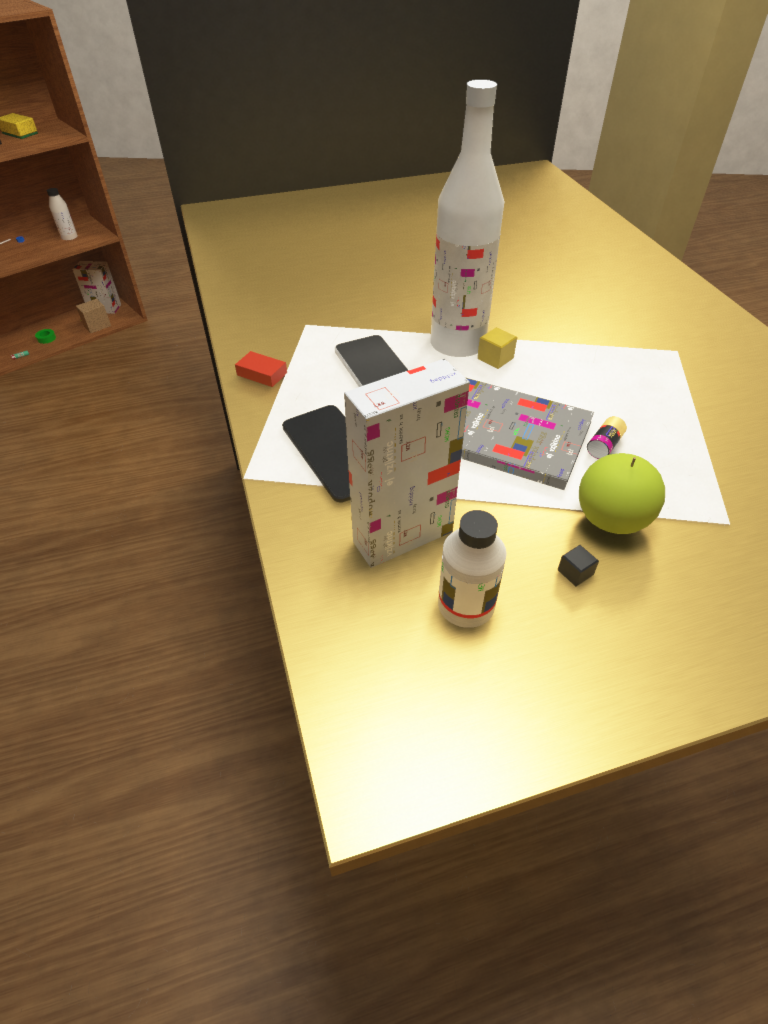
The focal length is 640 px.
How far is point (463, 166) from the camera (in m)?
0.700
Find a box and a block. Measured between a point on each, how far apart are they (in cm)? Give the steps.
Box: pixel (405, 458), depth ≈ 53.5 cm
Block: pixel (578, 565), depth ≈ 58.8 cm
Offset in the image plane ≈ 18.5 cm
Depth offset = 58.8 - 53.5 = 5.3 cm
Total distance = sqrt(offset in the image plane^2 + depth offset^2) = sqrt(18.5^2 + 5.3^2) = 19.2 cm
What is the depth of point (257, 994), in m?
0.939
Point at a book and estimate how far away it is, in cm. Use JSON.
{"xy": [523, 433], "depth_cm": 72.4}
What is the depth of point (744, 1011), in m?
0.923
